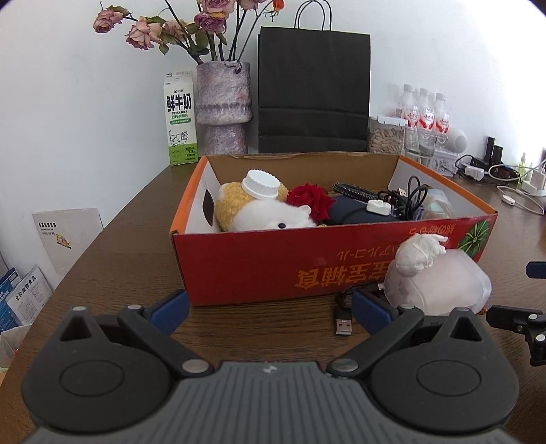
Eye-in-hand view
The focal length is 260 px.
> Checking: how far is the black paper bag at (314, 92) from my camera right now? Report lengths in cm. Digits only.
50
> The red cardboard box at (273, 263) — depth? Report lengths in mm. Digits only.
182
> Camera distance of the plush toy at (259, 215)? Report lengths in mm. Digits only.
244
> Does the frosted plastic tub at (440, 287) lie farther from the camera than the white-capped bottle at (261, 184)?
No
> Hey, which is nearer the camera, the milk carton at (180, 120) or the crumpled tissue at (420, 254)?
crumpled tissue
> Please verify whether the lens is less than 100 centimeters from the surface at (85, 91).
Yes
